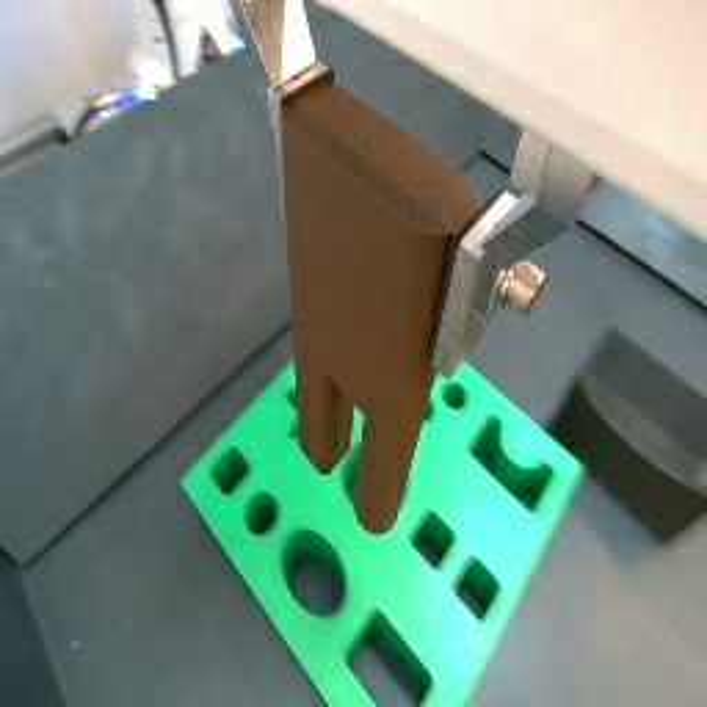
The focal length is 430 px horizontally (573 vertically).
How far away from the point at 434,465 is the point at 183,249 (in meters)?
0.274

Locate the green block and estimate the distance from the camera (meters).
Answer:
(509,498), 0.339 meters

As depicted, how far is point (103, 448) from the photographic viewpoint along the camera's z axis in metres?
0.388

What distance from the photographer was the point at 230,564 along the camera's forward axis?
36.7 cm

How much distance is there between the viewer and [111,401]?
1.272ft

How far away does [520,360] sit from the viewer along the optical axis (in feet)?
1.519

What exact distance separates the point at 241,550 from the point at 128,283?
0.206 m

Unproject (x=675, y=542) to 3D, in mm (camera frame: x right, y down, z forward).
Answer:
(284, 120, 369)

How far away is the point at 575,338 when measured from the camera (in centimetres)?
47.5

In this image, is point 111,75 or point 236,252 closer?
point 236,252

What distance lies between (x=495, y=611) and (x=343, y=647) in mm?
108

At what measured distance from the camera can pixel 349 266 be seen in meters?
0.142

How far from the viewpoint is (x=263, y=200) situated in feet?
1.491

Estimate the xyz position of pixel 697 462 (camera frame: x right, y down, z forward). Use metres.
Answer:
(0.315, 0.071, 0.383)

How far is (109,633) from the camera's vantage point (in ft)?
1.126

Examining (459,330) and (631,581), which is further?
(631,581)

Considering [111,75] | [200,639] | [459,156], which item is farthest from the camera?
[111,75]

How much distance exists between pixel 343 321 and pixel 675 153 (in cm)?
10.9
